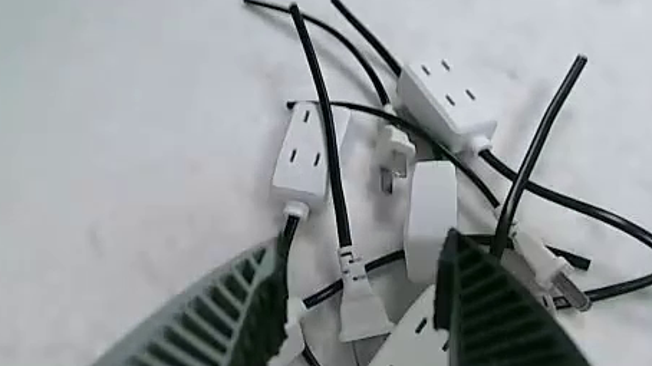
I need the width of the plug at pixel (440, 96). I need it in m.
Answer: For the plug at pixel (440, 96), the width is 0.031 m.
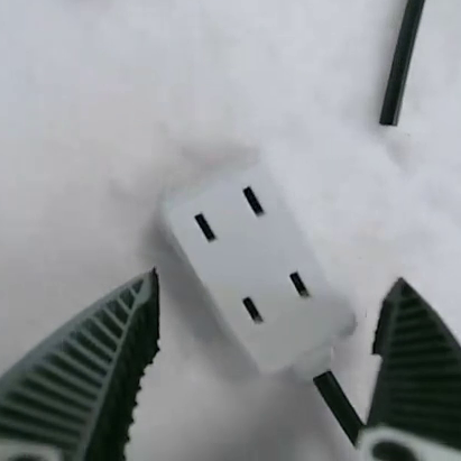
I need the width of the white plug. I need it in m.
Answer: For the white plug, the width is 0.025 m.
